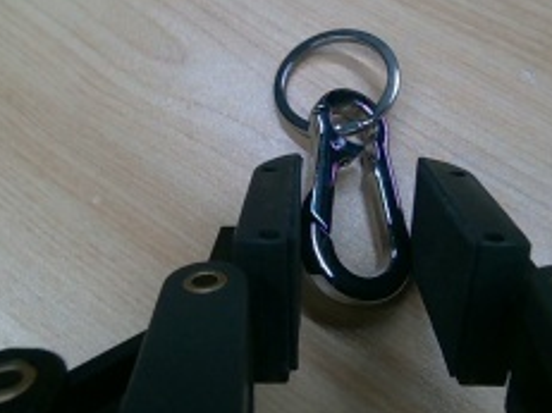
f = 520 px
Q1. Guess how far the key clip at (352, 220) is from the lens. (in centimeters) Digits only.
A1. 9.9

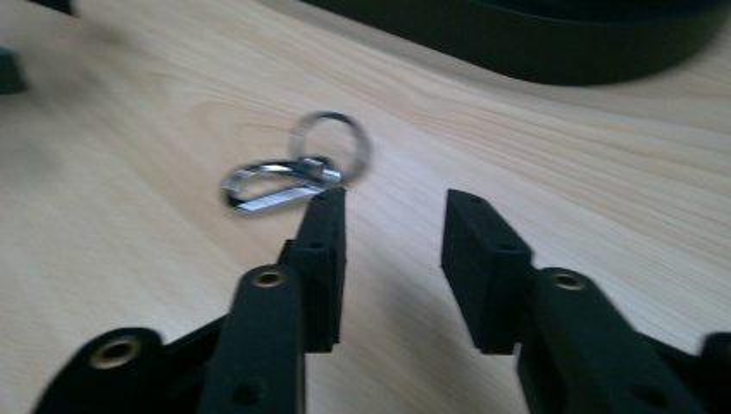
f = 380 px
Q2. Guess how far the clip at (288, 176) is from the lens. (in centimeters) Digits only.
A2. 15.7

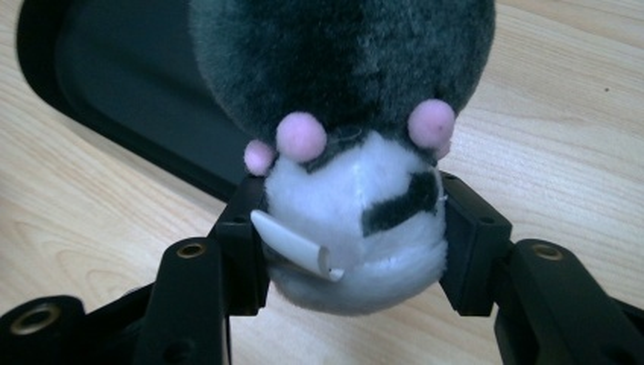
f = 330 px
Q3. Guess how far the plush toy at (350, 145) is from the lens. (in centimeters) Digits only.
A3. 7.2

